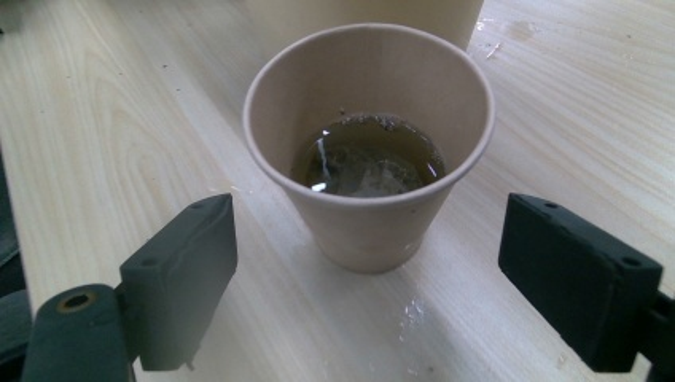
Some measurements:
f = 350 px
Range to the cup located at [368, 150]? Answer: 5.6 inches
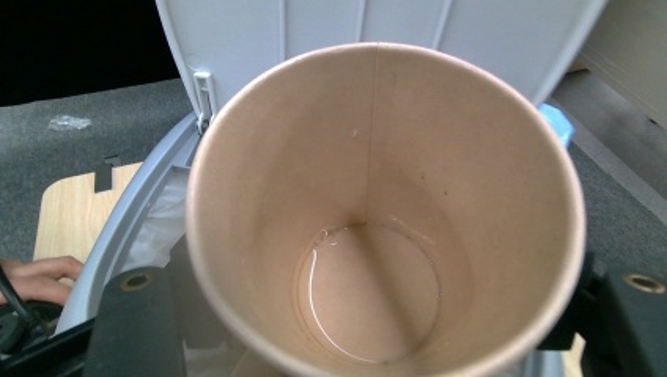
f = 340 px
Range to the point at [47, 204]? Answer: 16.8 inches
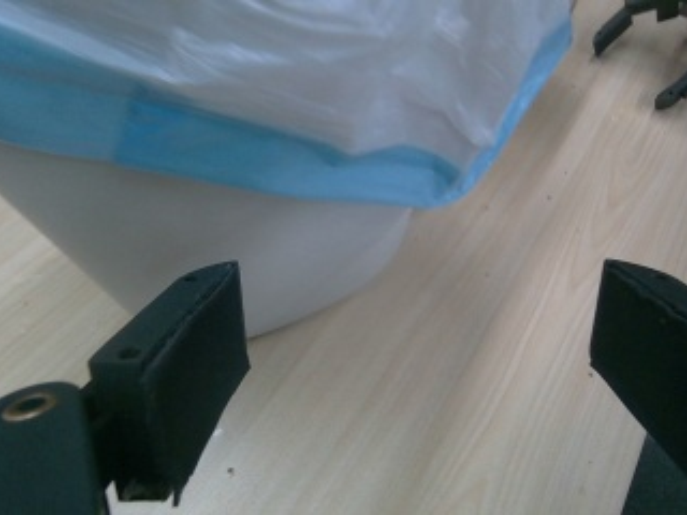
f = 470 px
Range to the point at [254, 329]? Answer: 10.5 inches
